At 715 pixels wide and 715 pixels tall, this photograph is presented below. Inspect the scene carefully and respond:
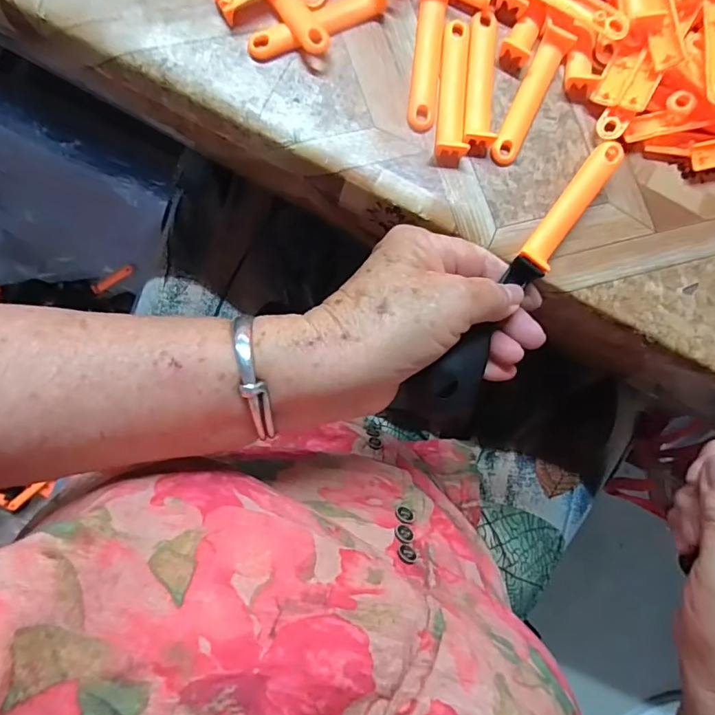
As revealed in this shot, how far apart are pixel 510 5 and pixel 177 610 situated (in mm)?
331

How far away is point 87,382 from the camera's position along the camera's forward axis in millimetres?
184

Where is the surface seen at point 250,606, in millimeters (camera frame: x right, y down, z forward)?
(-41, 95, 190)

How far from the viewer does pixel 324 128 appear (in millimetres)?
258

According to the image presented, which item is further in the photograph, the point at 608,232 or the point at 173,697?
the point at 608,232

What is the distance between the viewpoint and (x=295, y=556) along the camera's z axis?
21.2 cm

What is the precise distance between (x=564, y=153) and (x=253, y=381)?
0.691ft

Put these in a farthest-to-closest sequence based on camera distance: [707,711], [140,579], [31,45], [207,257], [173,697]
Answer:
[207,257]
[31,45]
[707,711]
[140,579]
[173,697]

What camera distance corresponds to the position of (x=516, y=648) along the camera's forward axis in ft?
0.810

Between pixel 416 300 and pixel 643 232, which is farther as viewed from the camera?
pixel 643 232

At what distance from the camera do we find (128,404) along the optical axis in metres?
0.188

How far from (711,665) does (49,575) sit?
0.269 meters

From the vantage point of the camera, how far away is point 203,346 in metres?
0.195

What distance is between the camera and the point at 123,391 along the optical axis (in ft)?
0.613

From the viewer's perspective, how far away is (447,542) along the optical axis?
11.95 inches

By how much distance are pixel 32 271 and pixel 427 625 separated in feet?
2.767

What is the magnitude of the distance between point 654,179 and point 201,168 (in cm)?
32.0

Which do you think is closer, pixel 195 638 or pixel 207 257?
pixel 195 638

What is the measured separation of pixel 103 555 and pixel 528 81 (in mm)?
302

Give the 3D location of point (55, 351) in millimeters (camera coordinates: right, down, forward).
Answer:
(-113, -2, 184)

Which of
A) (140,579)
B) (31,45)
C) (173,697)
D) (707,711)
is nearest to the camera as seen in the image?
(173,697)

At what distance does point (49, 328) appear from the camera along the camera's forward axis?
18.9cm

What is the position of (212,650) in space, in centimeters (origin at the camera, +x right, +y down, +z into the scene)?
(-4.9, 10.0, 17.0)
